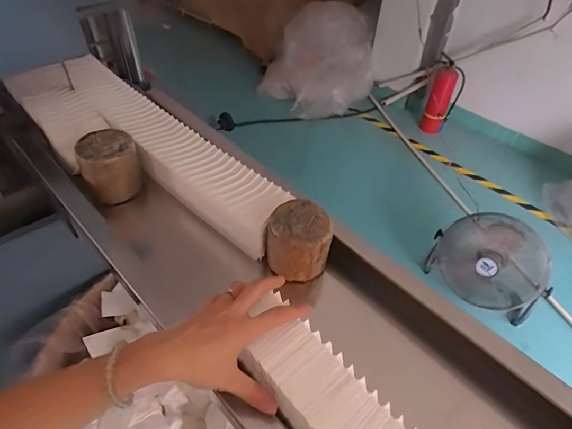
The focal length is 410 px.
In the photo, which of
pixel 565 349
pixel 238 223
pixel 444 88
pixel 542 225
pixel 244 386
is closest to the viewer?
pixel 244 386

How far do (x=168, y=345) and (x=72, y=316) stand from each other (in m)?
0.732

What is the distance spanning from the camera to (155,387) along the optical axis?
914 mm

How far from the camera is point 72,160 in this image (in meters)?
0.712

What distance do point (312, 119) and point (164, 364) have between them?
251.9cm

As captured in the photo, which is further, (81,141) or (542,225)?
(542,225)

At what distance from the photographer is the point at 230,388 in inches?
16.11

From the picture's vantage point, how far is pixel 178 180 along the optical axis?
2.252ft

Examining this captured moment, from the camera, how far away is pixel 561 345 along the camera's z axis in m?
1.578

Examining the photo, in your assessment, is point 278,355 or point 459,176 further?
point 459,176

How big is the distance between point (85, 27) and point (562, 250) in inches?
92.83

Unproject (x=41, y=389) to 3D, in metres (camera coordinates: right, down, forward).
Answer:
(-0.210, 0.150, 0.347)

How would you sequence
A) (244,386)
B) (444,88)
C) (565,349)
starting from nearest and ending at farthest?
(244,386) → (565,349) → (444,88)

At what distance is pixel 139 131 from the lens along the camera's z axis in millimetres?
779

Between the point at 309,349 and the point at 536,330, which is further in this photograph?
the point at 536,330

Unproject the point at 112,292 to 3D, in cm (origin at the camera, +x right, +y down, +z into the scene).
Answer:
(-45.3, 20.4, 105.8)

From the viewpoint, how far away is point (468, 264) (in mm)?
1650

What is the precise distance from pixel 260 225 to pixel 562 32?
234.5 centimetres

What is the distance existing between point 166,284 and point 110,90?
433 mm

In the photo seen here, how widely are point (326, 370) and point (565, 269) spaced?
7.329 ft

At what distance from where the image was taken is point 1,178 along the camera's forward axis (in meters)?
0.942

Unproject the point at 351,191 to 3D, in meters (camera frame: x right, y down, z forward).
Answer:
(0.435, -0.152, 2.675)

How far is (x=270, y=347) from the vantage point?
44.0cm
